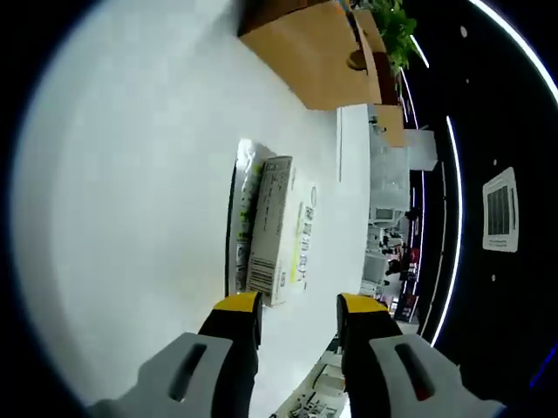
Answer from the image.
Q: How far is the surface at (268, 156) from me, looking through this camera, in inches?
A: Roughly 6.7 inches.
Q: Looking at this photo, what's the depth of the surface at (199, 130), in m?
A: Roughly 0.103 metres.
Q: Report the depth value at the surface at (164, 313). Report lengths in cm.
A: Roughly 8.4 centimetres.
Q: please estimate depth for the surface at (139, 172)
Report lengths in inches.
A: Roughly 2.9 inches.
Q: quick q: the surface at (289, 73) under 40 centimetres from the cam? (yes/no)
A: Yes.
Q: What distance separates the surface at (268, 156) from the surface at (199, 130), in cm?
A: Roughly 7.7 centimetres.
